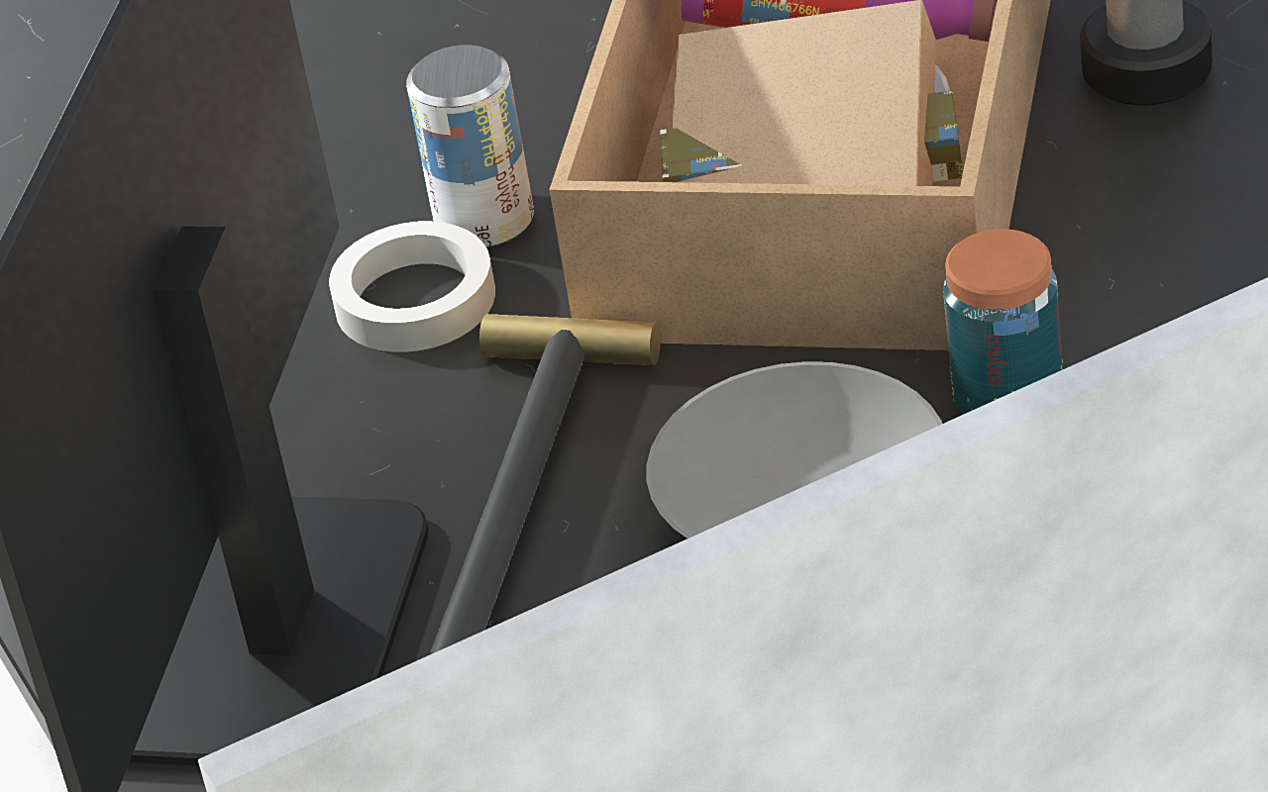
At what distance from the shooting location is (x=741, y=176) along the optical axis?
2.377m

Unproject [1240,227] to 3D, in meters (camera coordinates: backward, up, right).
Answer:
(-2.381, 0.107, 0.383)

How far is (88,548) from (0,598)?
348 mm

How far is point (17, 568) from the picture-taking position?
1.834 m

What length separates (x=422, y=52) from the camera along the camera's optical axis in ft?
8.676

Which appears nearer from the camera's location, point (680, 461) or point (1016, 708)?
point (1016, 708)

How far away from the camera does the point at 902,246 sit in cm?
227.8

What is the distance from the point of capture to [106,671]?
195.6 cm

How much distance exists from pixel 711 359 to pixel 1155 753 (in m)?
0.510

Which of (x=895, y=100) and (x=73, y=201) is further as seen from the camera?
(x=895, y=100)

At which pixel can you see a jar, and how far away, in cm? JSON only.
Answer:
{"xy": [1000, 316], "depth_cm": 220.3}

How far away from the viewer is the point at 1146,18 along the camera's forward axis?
2.464m

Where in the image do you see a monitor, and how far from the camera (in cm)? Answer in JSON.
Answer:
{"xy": [170, 405], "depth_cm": 204.2}

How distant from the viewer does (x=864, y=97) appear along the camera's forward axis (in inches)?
93.94

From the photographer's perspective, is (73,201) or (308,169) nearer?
(73,201)

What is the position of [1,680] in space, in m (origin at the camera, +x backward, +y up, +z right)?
(-3.157, -0.238, -0.529)

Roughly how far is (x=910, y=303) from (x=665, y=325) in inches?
6.22

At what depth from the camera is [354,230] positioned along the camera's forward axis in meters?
2.495

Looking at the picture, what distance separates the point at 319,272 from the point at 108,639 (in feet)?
1.316
